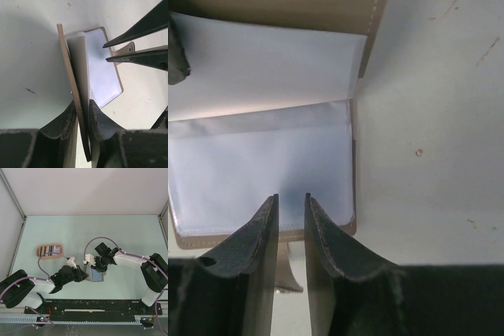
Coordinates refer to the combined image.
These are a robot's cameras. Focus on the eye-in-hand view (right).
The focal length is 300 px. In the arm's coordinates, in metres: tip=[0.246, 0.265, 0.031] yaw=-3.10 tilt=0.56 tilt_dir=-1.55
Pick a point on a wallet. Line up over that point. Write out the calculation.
Wallet: pixel (260, 168)
Going straight down, the gripper lands at: (290, 193)
Offset right in the image ≈ -0.014 m
Offset up in the image ≈ 0.015 m
Image right, in the arm's axes = (cos(yaw), sin(yaw)) = (cos(-3.10), sin(-3.10)) = (-0.999, -0.042)
Image up, in the arm's axes = (-sin(yaw), cos(yaw)) = (0.042, -0.999)
Move = offset right * image right + offset up * image up = -0.014 * (-0.999, -0.042) + 0.015 * (0.042, -0.999) = (0.015, -0.014) m
New position = tip + move = (0.246, 0.265) + (0.015, -0.014) = (0.261, 0.251) m
Distance to move = sqrt(0.015^2 + (-0.014)^2) = 0.021 m
Lined up before moving (within 0.02 m)? 0.021 >= 0.02, so no
